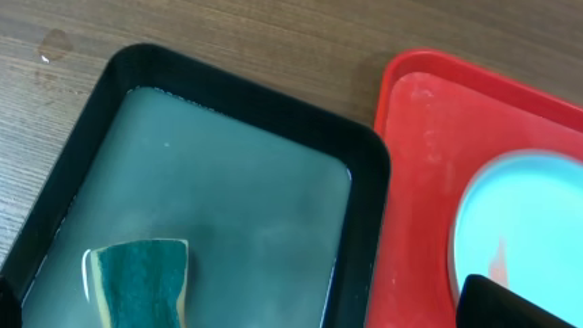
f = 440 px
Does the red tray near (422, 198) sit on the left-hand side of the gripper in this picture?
No
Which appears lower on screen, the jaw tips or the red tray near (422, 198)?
In the image, the jaw tips appear lower than the red tray near (422, 198).
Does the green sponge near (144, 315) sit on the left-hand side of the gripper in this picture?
Yes
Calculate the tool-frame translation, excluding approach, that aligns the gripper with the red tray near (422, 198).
You'd move 13.3 cm right and 10.3 cm down.
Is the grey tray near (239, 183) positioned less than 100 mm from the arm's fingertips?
No
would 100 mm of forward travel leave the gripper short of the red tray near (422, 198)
Yes
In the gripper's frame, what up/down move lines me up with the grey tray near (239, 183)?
Shift 8.1 cm down.
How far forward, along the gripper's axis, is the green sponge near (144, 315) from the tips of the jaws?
That'd be 9.4 cm.
